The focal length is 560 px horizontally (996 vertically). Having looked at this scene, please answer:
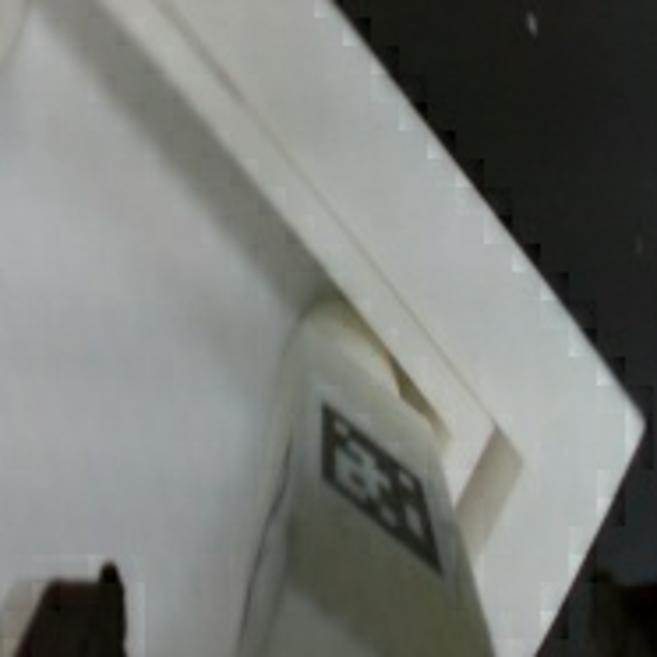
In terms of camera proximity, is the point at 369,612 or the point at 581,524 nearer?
the point at 369,612

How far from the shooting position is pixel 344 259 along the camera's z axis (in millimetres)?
121

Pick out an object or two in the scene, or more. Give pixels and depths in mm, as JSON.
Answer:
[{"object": "large white tray", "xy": [132, 323], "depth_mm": 149}]

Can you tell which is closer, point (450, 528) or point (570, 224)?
point (450, 528)

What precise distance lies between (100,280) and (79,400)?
0.79 inches

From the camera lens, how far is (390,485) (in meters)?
0.091

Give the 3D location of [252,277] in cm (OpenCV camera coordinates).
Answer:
(-2.0, -0.8, 14.7)

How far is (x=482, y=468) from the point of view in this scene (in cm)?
12.8

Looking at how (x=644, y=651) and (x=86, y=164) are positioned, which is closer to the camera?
(x=644, y=651)

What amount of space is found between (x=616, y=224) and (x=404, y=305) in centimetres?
6.6

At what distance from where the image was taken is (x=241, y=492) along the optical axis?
155 mm

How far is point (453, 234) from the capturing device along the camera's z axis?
0.393ft

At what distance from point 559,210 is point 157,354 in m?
0.109

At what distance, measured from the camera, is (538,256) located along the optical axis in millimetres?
149

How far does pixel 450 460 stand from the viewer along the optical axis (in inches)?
5.02

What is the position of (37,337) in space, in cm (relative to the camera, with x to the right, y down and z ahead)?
(-7.8, 0.1, 14.9)

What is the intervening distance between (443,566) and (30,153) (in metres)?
0.120

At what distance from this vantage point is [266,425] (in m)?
0.152
